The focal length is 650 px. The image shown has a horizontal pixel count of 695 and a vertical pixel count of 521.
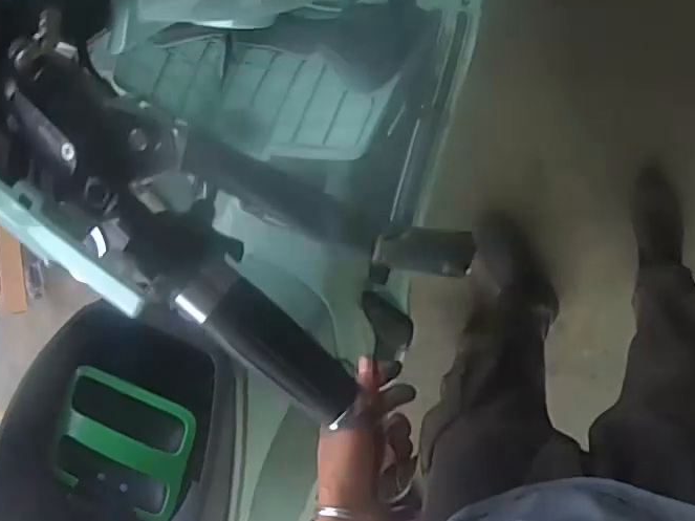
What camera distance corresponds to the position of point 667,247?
1.15m

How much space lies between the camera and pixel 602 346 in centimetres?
129.0

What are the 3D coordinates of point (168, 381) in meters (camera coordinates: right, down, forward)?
(-0.201, 0.126, 0.686)

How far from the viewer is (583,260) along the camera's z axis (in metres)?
1.23

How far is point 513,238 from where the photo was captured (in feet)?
4.14

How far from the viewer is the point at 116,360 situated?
0.70m

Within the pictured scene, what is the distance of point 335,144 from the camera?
2.239 ft

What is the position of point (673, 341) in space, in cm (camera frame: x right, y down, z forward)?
(37.6, 9.2, 68.0)

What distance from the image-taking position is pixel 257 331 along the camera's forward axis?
33.2 cm

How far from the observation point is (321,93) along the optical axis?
2.327 ft

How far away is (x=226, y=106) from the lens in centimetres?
75.7
